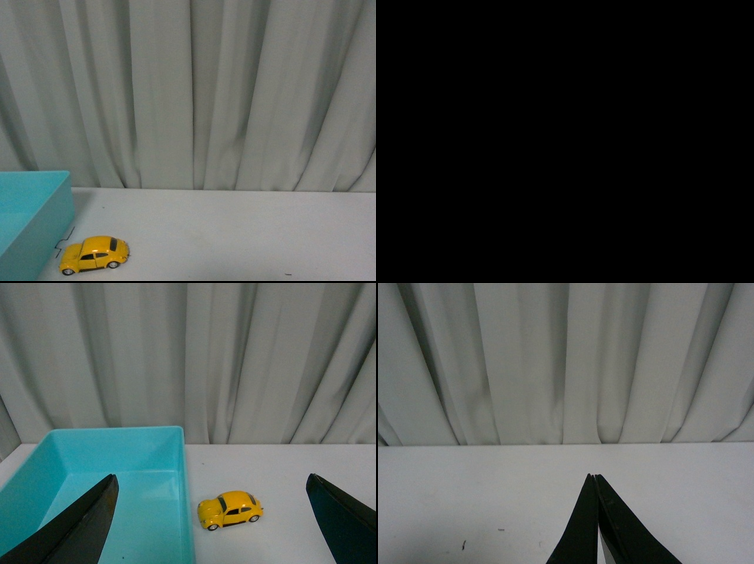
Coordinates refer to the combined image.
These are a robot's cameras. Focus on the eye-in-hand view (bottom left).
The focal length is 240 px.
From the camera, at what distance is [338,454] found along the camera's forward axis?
55.2 centimetres

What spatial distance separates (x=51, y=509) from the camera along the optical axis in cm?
39.3

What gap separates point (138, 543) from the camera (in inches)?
13.58

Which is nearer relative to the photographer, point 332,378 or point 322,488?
point 322,488

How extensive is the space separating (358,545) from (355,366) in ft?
1.675

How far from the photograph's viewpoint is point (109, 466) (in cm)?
46.7

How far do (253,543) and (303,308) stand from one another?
15.38 inches

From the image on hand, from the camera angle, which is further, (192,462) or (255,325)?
(192,462)

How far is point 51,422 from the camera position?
0.539 meters

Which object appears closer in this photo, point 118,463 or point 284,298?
point 284,298

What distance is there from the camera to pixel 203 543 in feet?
1.157

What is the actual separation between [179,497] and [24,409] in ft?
1.254

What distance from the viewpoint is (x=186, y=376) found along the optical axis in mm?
459

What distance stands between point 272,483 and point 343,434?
253 millimetres

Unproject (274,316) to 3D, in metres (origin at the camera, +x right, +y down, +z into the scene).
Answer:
(0.147, -0.189, 0.396)

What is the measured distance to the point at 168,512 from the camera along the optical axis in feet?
1.295

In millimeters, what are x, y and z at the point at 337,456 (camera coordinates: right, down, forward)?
(350, 70, 543)

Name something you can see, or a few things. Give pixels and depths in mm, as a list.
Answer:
- toy [229, 509]: 360 mm
